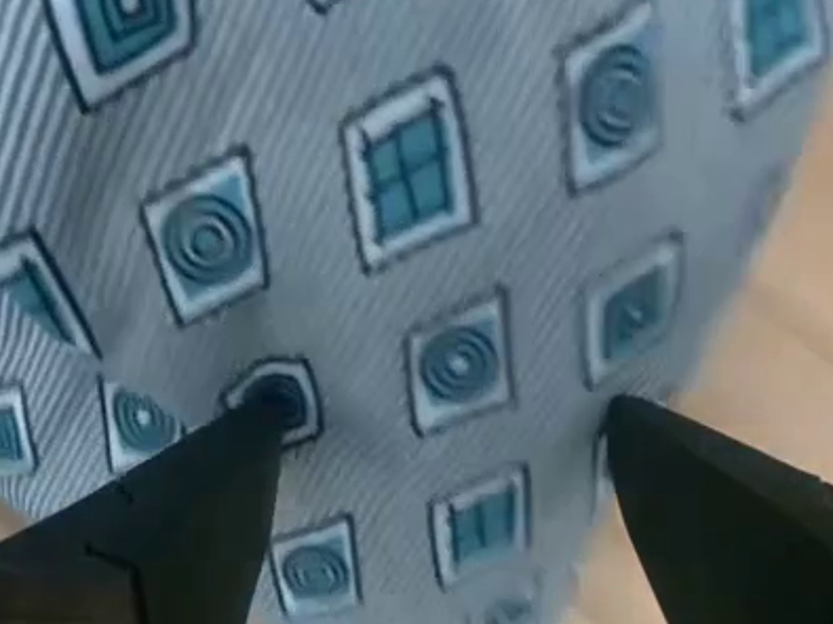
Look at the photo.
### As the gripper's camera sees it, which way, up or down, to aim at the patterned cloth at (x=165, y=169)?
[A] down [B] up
B

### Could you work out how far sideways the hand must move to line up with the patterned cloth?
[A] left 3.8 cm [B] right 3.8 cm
A

